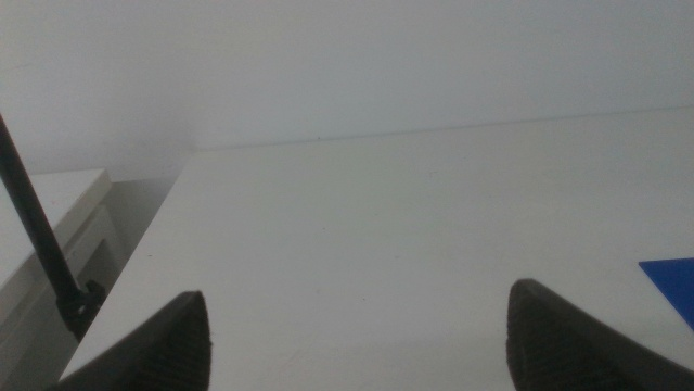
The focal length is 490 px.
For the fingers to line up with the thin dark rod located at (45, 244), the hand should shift 264 millimeters to the left.
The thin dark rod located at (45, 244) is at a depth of 425 millimeters.
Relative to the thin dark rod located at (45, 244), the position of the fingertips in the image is lower.
